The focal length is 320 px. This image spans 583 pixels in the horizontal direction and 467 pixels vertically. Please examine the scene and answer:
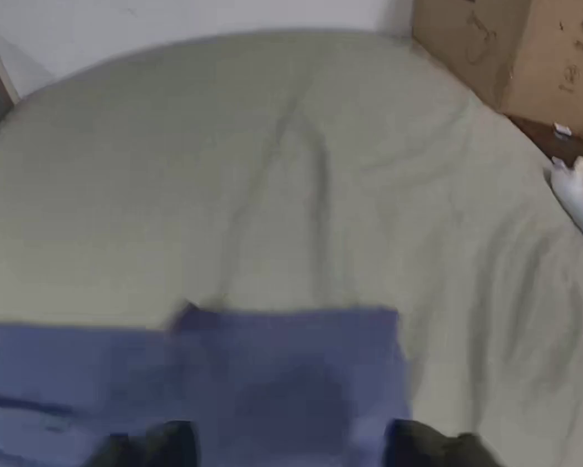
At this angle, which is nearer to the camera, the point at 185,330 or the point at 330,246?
the point at 185,330

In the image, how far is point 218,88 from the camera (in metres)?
0.57

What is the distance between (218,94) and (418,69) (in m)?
0.46

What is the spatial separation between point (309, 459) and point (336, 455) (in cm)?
1.9

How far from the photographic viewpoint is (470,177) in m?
0.38

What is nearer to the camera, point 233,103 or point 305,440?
point 305,440

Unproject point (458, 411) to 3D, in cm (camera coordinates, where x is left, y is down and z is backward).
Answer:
(-12.7, 12.7, -18.8)

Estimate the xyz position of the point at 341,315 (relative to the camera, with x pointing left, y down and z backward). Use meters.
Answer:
(-0.040, 0.065, -0.246)

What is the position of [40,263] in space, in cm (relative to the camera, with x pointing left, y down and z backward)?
(30.9, 2.1, -31.0)

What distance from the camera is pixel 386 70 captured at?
62.8 centimetres

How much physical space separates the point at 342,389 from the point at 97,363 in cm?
20.8

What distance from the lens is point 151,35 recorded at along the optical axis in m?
0.90

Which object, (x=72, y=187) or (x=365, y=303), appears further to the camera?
(x=72, y=187)

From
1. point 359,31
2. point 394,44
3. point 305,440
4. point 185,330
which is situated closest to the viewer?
point 305,440

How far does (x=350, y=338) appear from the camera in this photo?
0.756 ft

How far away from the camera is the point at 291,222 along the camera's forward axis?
1.052 ft

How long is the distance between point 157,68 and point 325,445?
35.01 inches

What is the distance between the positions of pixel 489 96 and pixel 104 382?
79.1 centimetres

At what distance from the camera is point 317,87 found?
55.0cm

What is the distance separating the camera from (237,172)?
382mm

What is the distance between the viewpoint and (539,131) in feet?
1.67

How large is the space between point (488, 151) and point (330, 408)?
44.0 centimetres

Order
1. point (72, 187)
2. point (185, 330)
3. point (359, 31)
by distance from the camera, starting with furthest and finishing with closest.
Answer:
point (359, 31) > point (72, 187) > point (185, 330)
